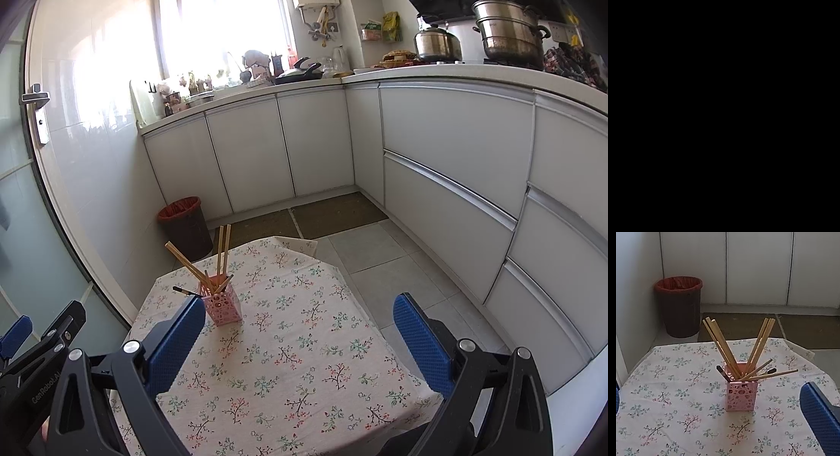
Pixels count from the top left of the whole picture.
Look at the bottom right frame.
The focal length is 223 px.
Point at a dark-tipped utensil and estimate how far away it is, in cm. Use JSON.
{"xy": [722, 372], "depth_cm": 49.5}
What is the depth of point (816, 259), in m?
1.244
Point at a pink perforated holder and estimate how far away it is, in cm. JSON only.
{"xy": [740, 394], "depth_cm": 49.3}
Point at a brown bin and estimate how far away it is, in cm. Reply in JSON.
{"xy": [679, 307], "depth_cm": 118.7}
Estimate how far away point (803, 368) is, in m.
0.637
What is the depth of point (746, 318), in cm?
145.4
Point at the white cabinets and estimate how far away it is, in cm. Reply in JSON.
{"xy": [757, 253], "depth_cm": 127.4}
